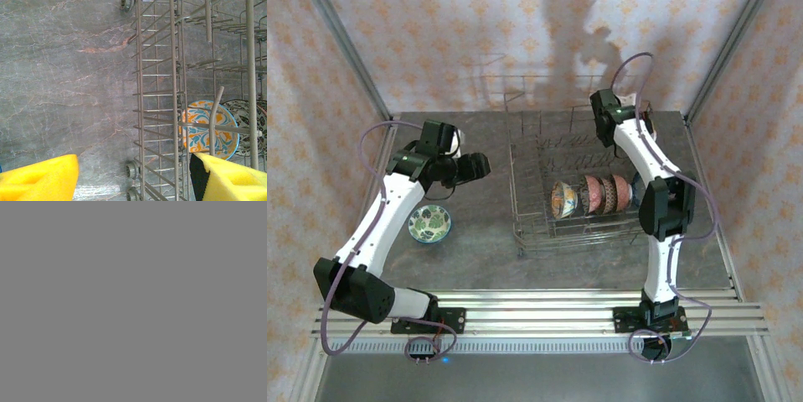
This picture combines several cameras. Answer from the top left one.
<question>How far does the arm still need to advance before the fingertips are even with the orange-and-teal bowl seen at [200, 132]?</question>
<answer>Around 23.5 cm forward.</answer>
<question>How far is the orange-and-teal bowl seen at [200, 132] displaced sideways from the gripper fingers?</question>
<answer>Best guess: 15.1 cm to the right.</answer>
